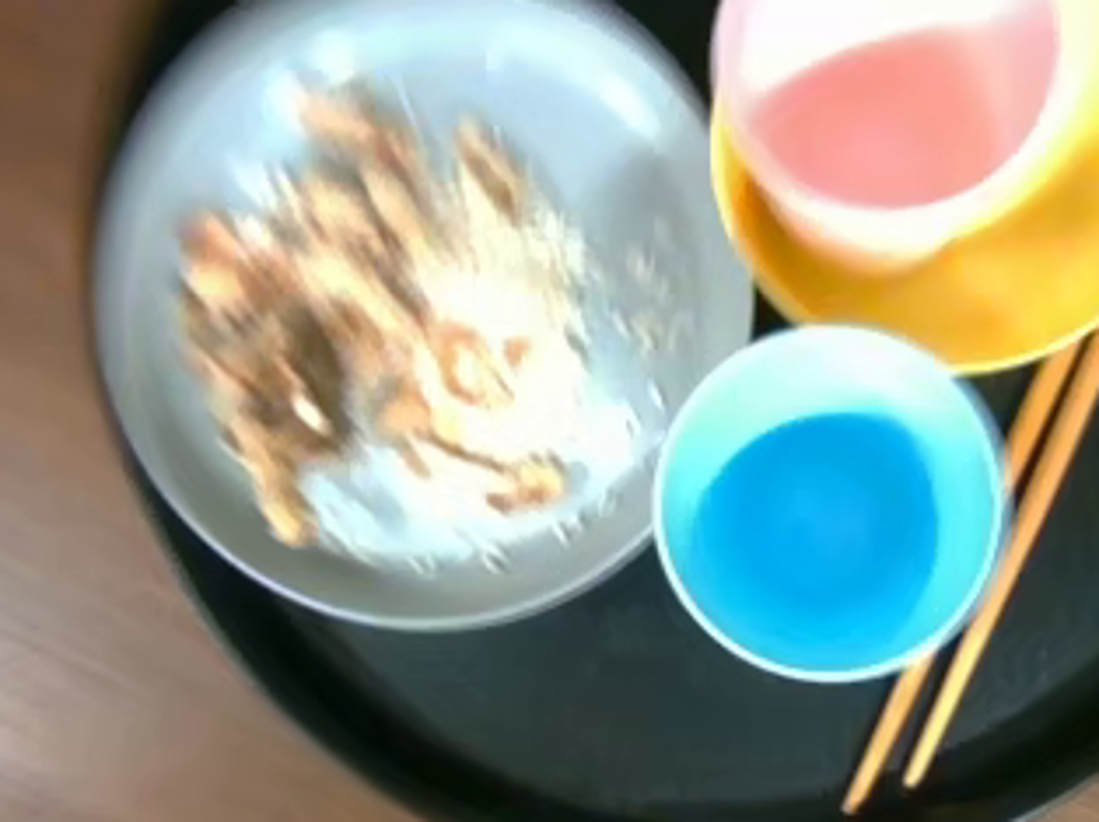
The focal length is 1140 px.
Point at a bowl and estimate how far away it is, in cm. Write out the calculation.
Pixel: (831, 477)
Opposite edges: (753, 658), (909, 345)
Size in the image = √((909 − 753)² + (658 − 345)²) = 350 px
Actual size ≈ 7.7 cm
Depth = focal length × actual size / size in the image = 1140 × 7.7 / 350 = 25.1 cm
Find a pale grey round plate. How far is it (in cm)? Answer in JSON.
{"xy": [481, 40], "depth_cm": 33.4}
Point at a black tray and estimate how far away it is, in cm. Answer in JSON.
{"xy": [575, 732], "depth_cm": 34.2}
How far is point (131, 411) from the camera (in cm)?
33.2
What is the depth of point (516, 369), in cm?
33.4
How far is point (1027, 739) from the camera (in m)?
0.329
